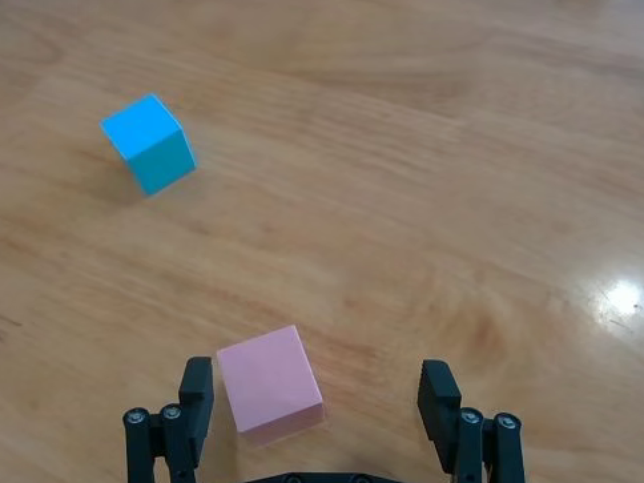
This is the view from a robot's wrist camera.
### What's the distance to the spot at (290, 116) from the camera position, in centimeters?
That's 28.1 cm.

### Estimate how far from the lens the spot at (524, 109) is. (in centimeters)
27.6 cm from the camera.

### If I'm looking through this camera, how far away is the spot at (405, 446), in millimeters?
Maybe 195 mm.

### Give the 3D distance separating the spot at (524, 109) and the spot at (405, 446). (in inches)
My estimate is 7.1 in.

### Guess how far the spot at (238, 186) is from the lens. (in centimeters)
The spot at (238, 186) sits about 25.9 cm away.

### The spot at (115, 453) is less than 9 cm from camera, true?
No

